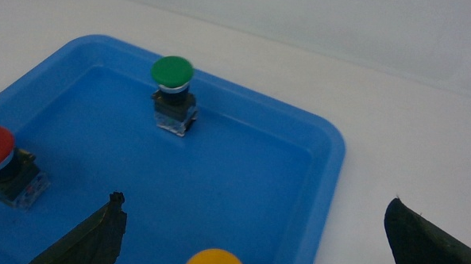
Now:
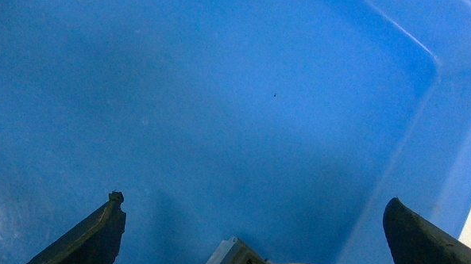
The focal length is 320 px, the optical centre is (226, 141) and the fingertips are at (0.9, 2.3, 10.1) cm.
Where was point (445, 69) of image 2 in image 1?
[315, 154]
